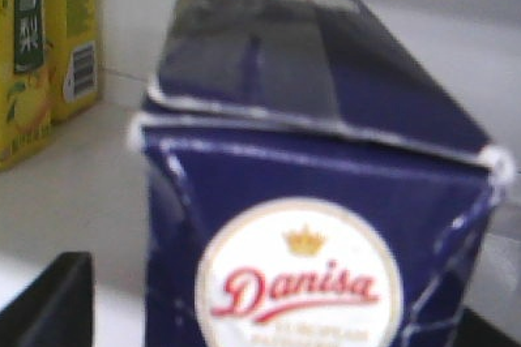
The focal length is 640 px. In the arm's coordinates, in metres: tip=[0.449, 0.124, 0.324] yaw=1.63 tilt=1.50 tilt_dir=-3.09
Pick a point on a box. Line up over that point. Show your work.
Box: at (1, 12)
Going straight down, the gripper lands at: (222, 295)
Gap right in the image ≈ -0.094 m
Gap up in the image ≈ 0.183 m
Image right, in the arm's axes = (cos(yaw), sin(yaw)) = (cos(1.63), sin(1.63)) = (-0.059, 0.998)
Image up, in the arm's axes = (-sin(yaw), cos(yaw)) = (-0.998, -0.059)
Move = gap right × image right + gap up × image up = -0.094 × (-0.059, 0.998) + 0.183 × (-0.998, -0.059) = (-0.177, -0.105) m
New position = tip + move = (0.449, 0.124) + (-0.177, -0.105) = (0.272, 0.019) m
Distance to move = √((-0.177)² + (-0.105)²) = 0.206 m
Lined up before the move (within 0.02 m)? 0.206 ≥ 0.02, so no
